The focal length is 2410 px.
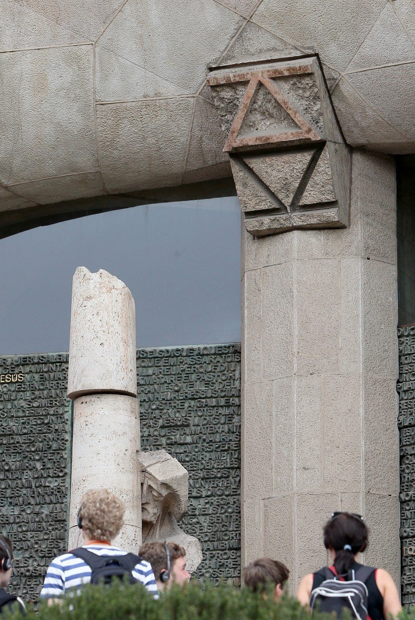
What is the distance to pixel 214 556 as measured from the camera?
2365 centimetres

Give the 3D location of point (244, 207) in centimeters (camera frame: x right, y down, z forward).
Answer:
(36, -100, 2349)

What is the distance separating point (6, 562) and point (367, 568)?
160 centimetres

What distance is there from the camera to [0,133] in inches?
961

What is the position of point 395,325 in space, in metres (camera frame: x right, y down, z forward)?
(1.84, 0.15, 23.47)

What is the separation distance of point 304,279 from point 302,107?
1.69 meters

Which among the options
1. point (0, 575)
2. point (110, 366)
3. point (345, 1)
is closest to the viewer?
point (0, 575)

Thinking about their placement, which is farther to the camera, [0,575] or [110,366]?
[110,366]

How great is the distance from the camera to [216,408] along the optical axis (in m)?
24.4

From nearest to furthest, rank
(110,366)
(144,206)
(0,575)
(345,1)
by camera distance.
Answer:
(0,575) < (110,366) < (345,1) < (144,206)

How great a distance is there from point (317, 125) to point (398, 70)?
3.19 ft

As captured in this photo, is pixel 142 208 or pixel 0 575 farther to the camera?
pixel 142 208

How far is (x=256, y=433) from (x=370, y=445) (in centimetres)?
131

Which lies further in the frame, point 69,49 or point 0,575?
point 69,49

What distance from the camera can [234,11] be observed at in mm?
22614

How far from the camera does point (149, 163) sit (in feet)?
80.4

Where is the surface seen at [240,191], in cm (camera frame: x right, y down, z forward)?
(32, -115, 2349)

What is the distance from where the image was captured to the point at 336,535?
396 inches

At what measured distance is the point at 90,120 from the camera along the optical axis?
23.9 meters

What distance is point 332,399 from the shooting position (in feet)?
73.5

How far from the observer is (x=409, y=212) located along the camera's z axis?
24.6m

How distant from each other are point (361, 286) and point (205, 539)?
303 cm

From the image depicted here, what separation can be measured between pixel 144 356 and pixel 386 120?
3996 mm
